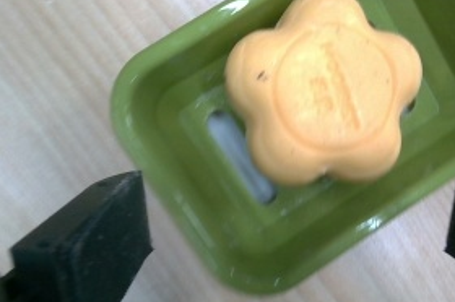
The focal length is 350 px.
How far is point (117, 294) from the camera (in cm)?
7.4
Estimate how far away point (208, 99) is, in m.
0.14
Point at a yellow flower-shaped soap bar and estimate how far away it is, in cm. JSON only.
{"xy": [324, 73], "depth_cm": 9.8}
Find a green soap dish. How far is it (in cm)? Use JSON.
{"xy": [264, 244], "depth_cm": 14.4}
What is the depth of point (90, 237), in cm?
6.5
